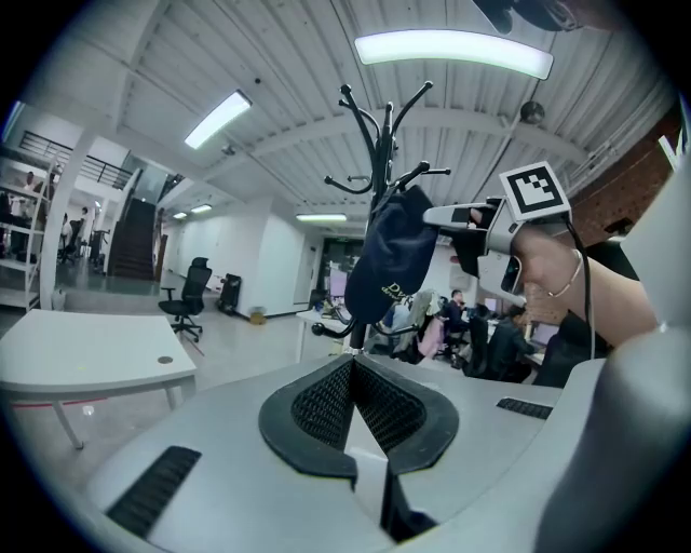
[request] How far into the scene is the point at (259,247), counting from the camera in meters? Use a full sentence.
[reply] Along the camera's viewing axis, the point at (259,247) is 3.15 m out.
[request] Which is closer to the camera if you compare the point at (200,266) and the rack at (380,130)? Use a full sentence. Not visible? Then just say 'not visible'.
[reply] Measured from the camera, the closer of the point at (200,266) and the rack at (380,130) is the rack at (380,130).
